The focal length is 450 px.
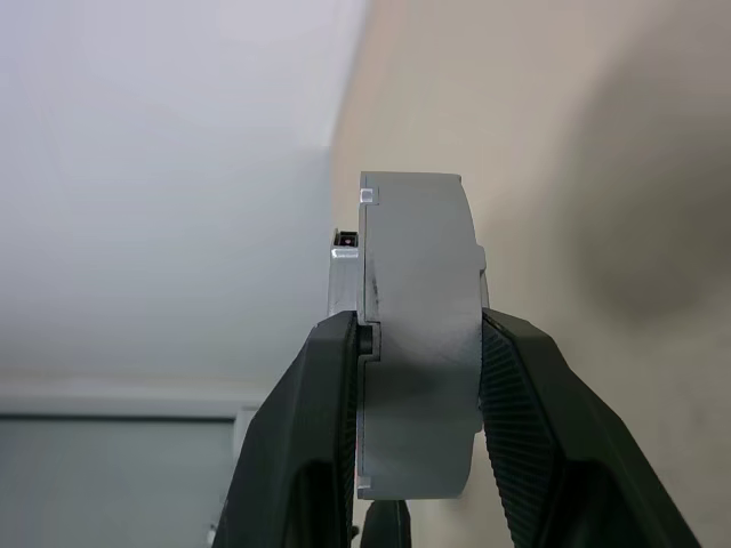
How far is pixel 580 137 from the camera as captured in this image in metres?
0.196

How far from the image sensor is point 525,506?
0.070m

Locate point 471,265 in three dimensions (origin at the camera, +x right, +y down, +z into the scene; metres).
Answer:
(0.023, -0.002, 0.094)

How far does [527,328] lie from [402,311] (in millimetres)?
23

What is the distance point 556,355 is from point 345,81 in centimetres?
69.6

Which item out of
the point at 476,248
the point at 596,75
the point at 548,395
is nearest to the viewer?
the point at 548,395

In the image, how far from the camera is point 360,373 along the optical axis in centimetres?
8.6

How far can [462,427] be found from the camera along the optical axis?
9.1cm

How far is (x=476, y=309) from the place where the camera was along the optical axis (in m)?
0.089

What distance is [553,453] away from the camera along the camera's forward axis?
0.062m

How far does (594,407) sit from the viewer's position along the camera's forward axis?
0.219ft

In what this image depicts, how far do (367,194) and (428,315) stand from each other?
3.4cm

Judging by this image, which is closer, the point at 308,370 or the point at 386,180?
the point at 308,370

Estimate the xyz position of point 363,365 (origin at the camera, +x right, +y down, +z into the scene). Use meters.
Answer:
(0.001, 0.017, 0.086)

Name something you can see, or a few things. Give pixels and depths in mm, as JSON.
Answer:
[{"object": "motor housing", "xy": [417, 297], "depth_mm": 90}]

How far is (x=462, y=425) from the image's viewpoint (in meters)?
0.091

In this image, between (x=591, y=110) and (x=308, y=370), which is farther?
(x=591, y=110)
